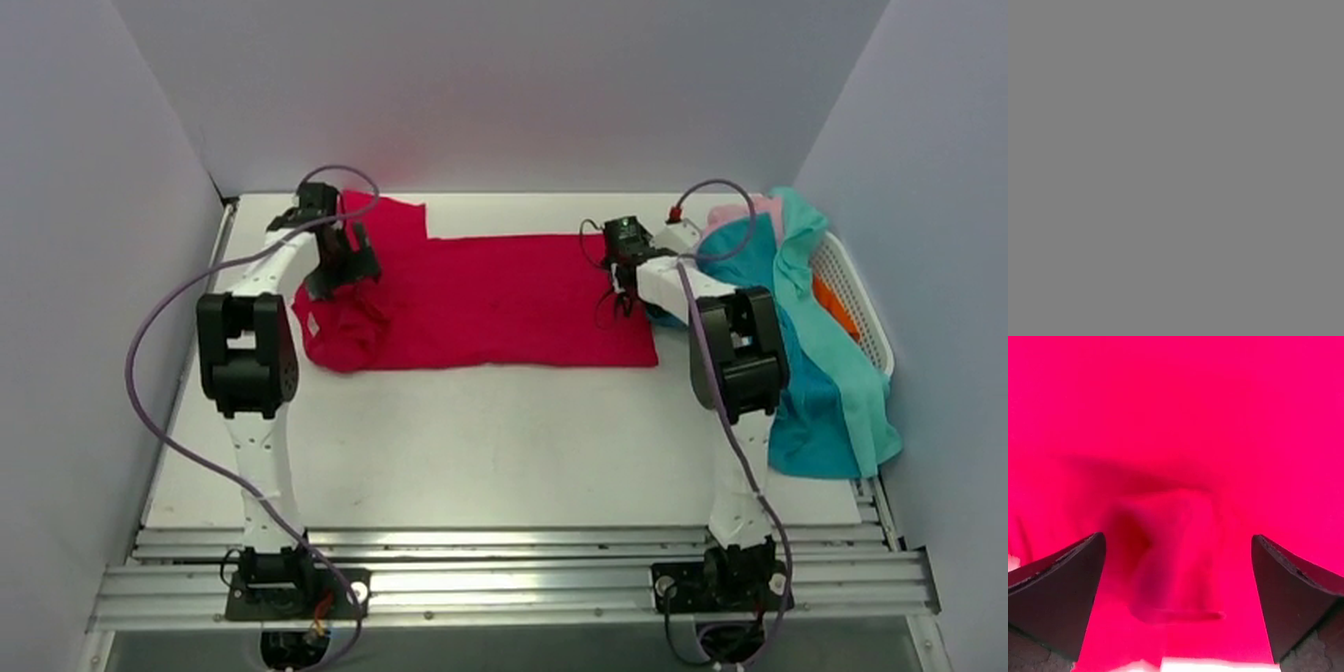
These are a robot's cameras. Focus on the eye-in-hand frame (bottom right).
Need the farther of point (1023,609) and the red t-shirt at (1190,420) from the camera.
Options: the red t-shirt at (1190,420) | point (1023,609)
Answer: the red t-shirt at (1190,420)
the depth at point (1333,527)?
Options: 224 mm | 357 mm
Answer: 224 mm
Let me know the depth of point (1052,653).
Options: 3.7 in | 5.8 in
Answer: 3.7 in
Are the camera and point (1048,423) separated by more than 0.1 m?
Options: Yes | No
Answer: Yes
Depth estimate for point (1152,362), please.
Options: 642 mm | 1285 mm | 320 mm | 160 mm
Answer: 160 mm
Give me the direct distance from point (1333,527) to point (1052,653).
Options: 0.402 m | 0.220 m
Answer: 0.220 m
